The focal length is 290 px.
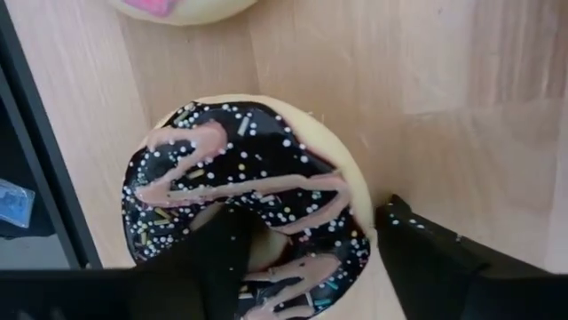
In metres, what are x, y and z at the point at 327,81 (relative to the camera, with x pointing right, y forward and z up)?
(0.014, 0.090, 0.025)

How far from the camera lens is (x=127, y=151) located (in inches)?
4.32

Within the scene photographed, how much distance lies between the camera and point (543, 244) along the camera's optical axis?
94 millimetres

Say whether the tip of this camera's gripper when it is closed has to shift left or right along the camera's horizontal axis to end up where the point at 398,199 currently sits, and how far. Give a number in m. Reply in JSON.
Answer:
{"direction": "right", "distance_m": 0.028}

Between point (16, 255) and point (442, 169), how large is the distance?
0.193m

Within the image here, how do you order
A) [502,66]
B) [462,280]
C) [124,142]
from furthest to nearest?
[124,142]
[502,66]
[462,280]

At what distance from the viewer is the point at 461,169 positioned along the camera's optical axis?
0.299ft

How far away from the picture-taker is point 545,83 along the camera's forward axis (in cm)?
8.0

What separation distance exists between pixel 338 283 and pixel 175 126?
6.4 centimetres

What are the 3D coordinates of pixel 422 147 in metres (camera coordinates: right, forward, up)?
(0.044, 0.091, 0.004)

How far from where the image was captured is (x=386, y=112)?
9.0cm

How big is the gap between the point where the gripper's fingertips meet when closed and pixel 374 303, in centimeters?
4.5

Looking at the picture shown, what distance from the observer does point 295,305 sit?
0.088 meters

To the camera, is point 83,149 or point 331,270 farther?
point 83,149

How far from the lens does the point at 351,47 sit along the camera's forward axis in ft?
0.281

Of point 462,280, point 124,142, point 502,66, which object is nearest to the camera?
point 462,280

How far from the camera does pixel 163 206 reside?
0.268 ft

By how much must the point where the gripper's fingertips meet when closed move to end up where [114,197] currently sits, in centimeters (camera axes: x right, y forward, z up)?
(-8.1, 0.8, 0.3)

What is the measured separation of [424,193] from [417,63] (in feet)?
0.137

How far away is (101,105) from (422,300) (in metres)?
0.122

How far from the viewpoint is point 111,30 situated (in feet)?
0.315

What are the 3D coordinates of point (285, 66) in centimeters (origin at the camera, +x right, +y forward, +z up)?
(0.0, 9.1, 3.0)

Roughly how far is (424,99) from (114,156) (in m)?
0.113

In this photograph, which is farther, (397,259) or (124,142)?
(124,142)

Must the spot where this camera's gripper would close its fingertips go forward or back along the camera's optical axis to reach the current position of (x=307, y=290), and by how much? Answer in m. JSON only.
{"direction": "back", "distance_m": 0.024}

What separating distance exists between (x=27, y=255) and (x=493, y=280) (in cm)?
18.6
